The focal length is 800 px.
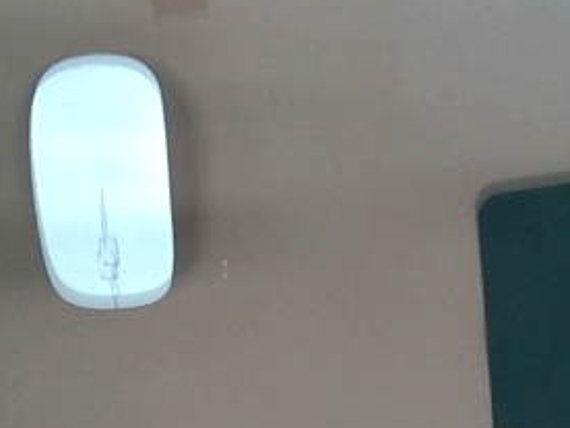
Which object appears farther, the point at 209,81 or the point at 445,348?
the point at 445,348

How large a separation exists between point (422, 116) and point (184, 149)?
0.110 meters

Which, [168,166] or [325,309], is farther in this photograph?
[325,309]

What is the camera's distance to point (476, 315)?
0.402m

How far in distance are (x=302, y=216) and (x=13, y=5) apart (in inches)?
6.29

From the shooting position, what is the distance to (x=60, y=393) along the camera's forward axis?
0.404 metres

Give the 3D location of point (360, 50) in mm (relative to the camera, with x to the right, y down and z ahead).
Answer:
(34, -74, 355)

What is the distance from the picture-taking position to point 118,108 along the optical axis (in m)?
0.350

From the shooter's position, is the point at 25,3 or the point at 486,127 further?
the point at 486,127

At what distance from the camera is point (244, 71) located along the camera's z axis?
0.356 metres

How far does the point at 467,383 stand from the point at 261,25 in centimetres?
20.9

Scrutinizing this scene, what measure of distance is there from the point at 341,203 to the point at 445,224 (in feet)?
0.168

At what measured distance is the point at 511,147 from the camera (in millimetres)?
374

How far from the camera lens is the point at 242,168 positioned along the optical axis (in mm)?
371

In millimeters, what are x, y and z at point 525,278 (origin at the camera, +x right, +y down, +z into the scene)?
(119, 31, 396)

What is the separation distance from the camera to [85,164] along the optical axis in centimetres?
35.7

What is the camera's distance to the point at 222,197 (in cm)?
37.5

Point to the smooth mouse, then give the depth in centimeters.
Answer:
[104, 178], 35.9 centimeters
